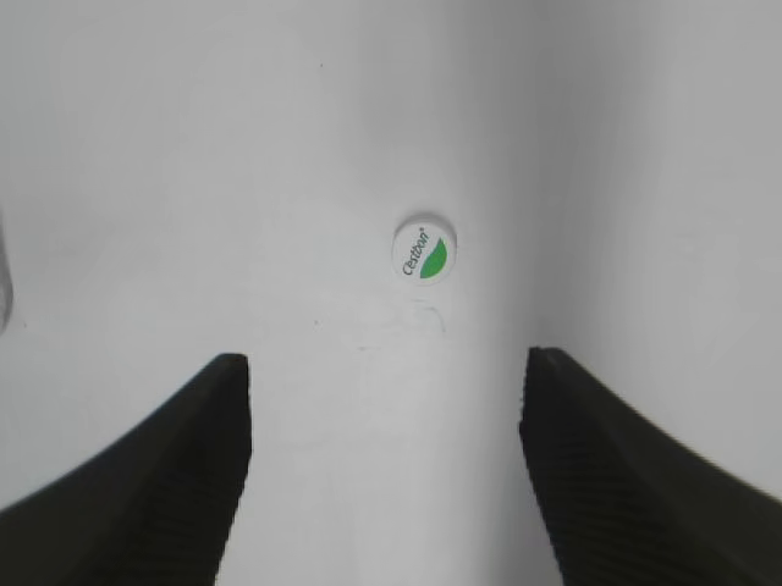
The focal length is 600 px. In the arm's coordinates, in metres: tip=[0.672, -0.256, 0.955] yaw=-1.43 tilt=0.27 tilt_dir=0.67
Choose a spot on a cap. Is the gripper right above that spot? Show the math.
Cap: at (423, 252)
Spot straight below the gripper: (429, 257)
Offset right in the image ≈ -0.003 m
Offset up in the image ≈ 0.002 m
Image right, in the arm's axes = (cos(yaw), sin(yaw)) = (cos(-1.43), sin(-1.43)) = (0.140, -0.990)
Image up, in the arm's axes = (-sin(yaw), cos(yaw)) = (0.990, 0.140)
Move = offset right × image right + offset up × image up = -0.003 × (0.140, -0.990) + 0.002 × (0.990, 0.140) = (0.002, 0.003) m
Target = tip + move = (0.672, -0.256) + (0.002, 0.003) = (0.674, -0.253) m
Distance to move = √(0.002² + 0.003²) = 0.004 m
Lined up (within 0.02 m)? 0.004 < 0.02, so yes
